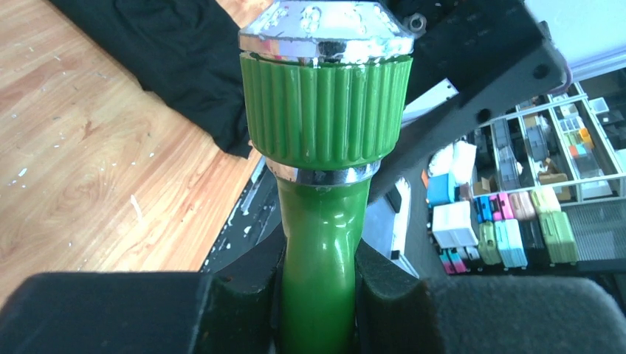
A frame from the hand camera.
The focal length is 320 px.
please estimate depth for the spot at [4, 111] 29.1 cm.
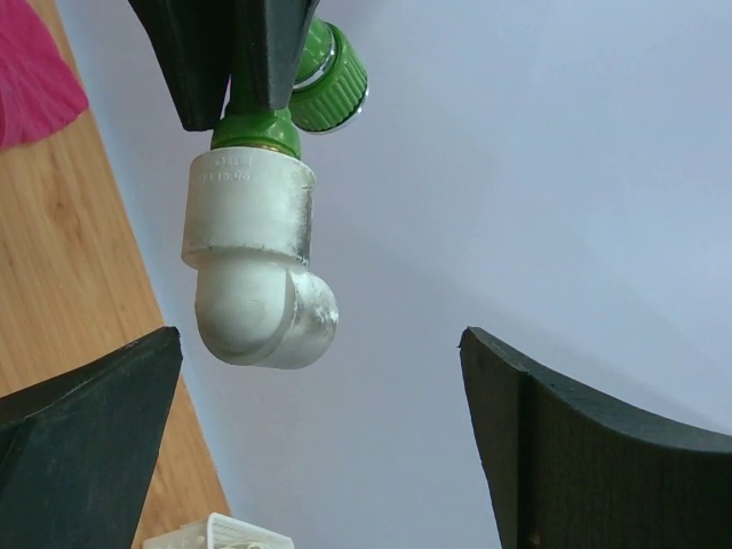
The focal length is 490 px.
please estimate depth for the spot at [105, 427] 9.8 cm.
